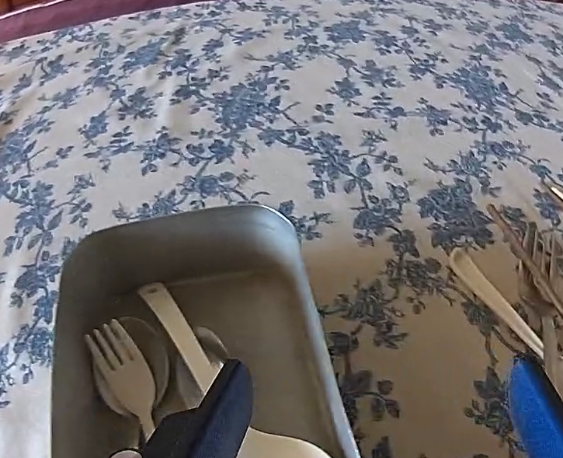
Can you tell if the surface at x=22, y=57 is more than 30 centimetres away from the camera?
Yes
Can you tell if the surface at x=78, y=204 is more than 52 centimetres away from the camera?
No
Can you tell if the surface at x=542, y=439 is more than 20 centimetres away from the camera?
No
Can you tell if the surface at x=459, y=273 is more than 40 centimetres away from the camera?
No
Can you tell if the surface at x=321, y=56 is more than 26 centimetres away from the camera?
Yes
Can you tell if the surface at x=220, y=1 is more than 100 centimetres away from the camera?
No
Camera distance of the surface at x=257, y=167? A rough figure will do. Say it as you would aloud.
Thirty-six centimetres
